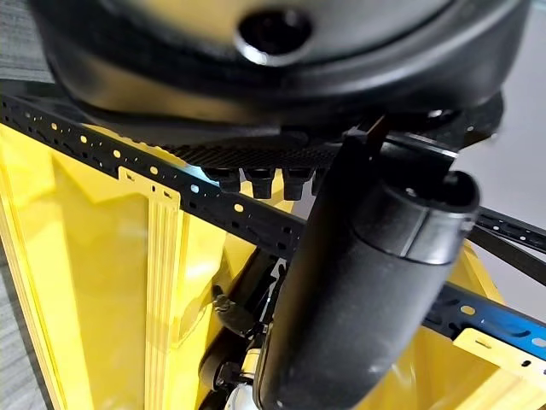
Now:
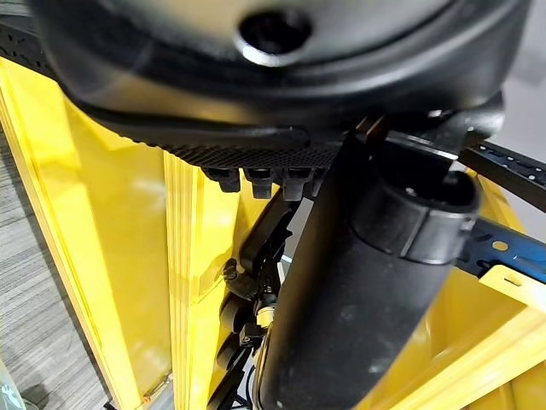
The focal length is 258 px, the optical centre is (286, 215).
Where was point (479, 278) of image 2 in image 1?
[452, 340]
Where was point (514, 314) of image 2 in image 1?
[488, 376]
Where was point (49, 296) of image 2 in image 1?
[13, 351]
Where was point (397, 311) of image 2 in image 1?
on the gripper
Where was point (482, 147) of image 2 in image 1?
hidden
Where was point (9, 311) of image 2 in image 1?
out of view
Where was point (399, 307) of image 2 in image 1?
on the gripper
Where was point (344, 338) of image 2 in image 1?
on the gripper
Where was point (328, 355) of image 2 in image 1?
on the gripper
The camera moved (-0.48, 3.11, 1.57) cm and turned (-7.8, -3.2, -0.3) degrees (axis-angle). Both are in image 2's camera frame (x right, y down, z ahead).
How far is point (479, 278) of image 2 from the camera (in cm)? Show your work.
Match in image 1: (452, 340)
Lens distortion: small
Without the rotation = (452, 340) rotated by (7.8, 3.2, 0.3) degrees = (463, 304)
Disparity in y = 304 − 278 = 26 px
Pixels from centre = 304 − 215 = 89 px
Depth = (focal length × move down − pixels from centre × move ahead) / disparity = (258 × 3.11 − 89 × 1.57) / 26 = (802.38 − 139.73) / 26 = 662.65 / 26 = 25.5 cm
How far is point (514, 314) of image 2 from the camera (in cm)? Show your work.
Match in image 1: (488, 376)
Lens distortion: small
Without the rotation = (488, 376) rotated by (7.8, 3.2, 0.3) degrees = (495, 338)
Disparity in y = 338 − 314 = 24 px
Pixels from centre = 338 − 215 = 123 px
Depth = (focal length × move down − pixels from centre × move ahead) / disparity = (258 × 3.11 − 123 × 1.57) / 24 = (802.38 − 193.11) / 24 = 609.27 / 24 = 25.4 cm
